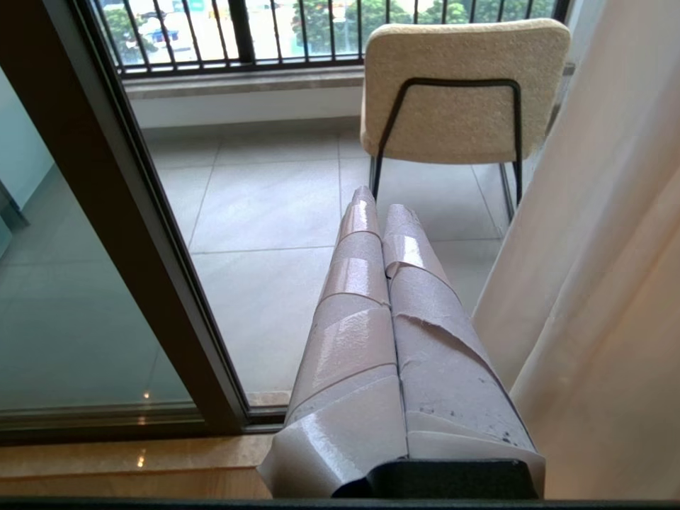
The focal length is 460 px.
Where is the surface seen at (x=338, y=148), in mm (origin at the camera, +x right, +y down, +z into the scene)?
(-6, -505, 2209)

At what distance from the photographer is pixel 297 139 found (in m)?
2.269

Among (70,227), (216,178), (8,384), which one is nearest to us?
(70,227)

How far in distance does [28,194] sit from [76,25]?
10.08 inches

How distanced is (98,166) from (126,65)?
1.838m

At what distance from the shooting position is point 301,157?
2.164 meters

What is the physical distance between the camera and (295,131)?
232.0cm

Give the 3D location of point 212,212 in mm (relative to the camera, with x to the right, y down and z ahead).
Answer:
(-525, -172, 1912)

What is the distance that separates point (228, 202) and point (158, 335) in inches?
45.03

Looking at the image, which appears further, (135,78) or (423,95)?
(135,78)

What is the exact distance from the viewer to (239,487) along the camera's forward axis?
111.3cm

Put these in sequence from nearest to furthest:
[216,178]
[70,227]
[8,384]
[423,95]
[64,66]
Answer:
[64,66]
[70,227]
[8,384]
[423,95]
[216,178]

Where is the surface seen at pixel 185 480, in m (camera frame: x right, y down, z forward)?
(-0.380, 0.558, 1.128)

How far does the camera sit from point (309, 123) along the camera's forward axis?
2.347m

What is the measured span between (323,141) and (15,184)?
1.718 metres

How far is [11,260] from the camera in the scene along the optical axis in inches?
29.35

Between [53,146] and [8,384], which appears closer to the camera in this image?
[53,146]

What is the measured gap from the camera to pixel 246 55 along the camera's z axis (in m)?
2.172

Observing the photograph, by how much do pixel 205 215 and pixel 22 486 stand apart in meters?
1.094

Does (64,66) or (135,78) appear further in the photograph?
(135,78)

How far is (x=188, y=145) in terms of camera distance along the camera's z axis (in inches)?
88.88

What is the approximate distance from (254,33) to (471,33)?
1.281 meters

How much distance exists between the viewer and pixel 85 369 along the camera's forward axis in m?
1.001
